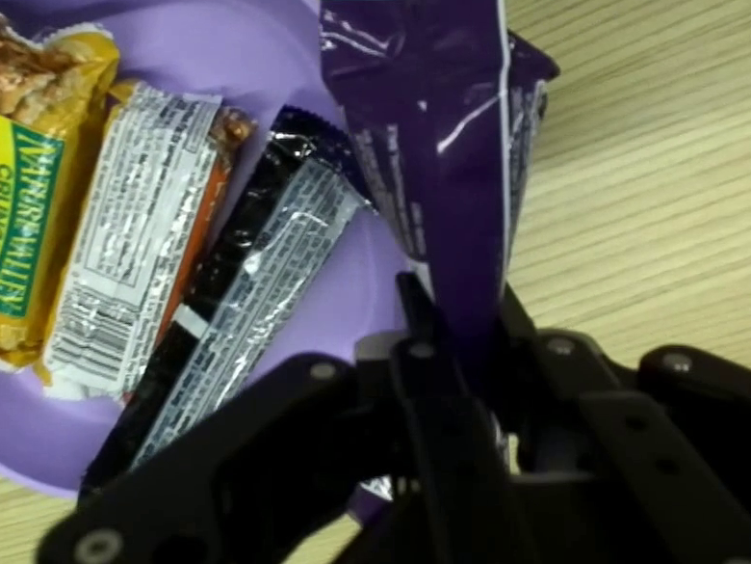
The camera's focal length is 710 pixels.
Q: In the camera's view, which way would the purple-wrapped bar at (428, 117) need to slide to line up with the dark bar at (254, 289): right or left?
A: left
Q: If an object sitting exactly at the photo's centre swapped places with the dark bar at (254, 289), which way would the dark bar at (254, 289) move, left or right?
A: right
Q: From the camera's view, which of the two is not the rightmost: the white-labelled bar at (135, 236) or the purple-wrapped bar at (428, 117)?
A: the white-labelled bar
